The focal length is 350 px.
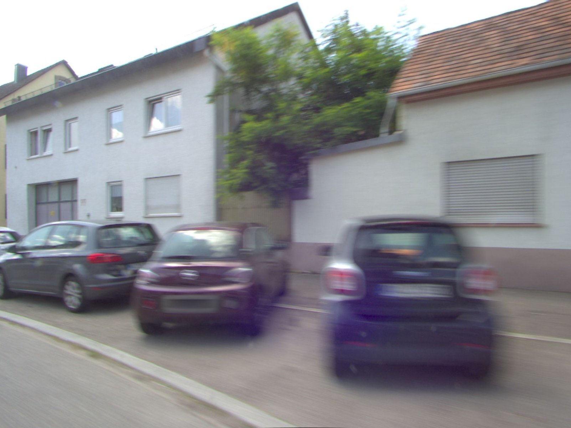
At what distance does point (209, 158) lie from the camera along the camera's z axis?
1188 cm

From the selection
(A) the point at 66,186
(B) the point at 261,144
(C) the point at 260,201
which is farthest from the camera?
(A) the point at 66,186

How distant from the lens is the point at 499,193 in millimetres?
7216

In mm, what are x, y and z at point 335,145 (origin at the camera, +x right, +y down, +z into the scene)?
(1334, -1732, 9234)

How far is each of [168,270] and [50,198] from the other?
1685cm

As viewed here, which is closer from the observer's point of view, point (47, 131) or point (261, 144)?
point (261, 144)

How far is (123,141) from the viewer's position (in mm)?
14286

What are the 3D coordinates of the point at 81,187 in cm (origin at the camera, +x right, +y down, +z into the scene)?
(-888, -111, 1577)

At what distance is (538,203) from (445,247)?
521 centimetres

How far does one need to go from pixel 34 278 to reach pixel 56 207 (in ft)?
41.3

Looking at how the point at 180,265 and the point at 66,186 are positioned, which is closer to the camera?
the point at 180,265

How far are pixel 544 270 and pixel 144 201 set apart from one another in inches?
497

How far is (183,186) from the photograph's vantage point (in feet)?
40.8

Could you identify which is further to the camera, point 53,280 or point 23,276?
point 23,276

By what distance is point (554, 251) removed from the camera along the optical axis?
6614mm

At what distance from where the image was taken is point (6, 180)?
23.6 metres

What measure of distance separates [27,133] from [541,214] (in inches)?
865

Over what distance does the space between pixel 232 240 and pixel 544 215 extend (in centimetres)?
624

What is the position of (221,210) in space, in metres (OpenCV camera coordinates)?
(-2.14, -0.10, 11.81)

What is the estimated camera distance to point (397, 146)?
8359 mm

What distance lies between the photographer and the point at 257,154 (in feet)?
30.0

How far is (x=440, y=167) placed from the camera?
784 centimetres

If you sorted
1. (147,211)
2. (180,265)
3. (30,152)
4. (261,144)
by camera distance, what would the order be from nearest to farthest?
(180,265) → (261,144) → (147,211) → (30,152)
